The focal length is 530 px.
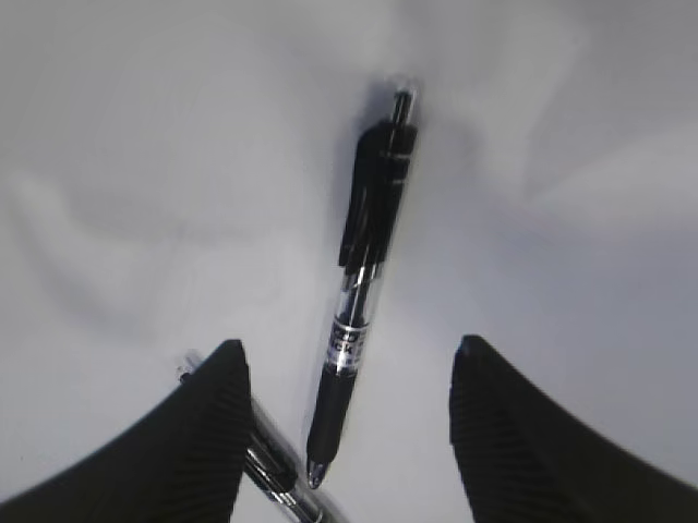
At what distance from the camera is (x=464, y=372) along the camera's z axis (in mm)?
106

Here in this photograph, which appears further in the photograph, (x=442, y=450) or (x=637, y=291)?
(x=442, y=450)

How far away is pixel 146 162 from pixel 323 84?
0.063 metres

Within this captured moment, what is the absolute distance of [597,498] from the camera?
63 mm

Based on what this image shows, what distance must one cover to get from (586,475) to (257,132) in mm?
127

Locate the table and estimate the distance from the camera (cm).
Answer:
(131, 131), 16.8 cm

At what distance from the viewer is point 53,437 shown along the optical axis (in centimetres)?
22.1

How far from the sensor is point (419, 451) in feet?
0.648

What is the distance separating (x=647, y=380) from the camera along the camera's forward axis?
0.572 feet

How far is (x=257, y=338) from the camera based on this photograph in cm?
18.9

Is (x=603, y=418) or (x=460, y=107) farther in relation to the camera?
(x=603, y=418)

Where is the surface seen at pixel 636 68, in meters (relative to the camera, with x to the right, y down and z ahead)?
(0.075, -0.046, 0.143)

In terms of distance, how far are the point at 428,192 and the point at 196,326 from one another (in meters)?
0.095

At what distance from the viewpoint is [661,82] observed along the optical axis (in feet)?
0.469

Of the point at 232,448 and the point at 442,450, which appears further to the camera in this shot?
the point at 442,450

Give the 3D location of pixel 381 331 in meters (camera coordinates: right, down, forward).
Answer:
(0.010, 0.031, 0.182)

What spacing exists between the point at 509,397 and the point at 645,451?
0.128 meters

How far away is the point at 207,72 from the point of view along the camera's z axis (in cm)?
15.9
